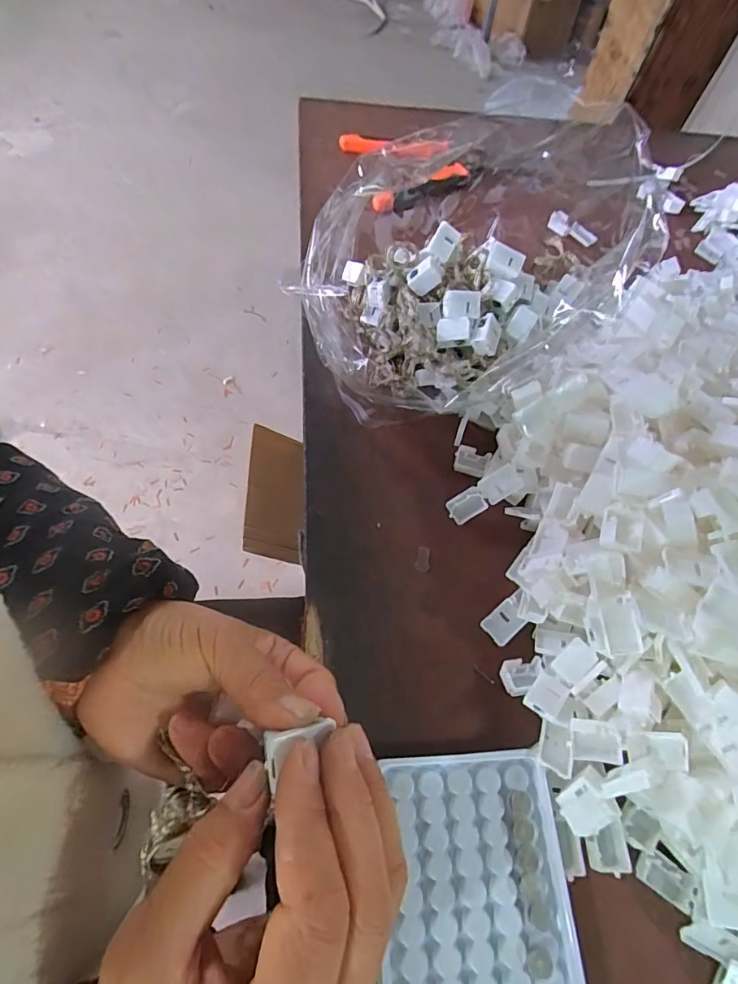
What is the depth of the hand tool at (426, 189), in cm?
52.4
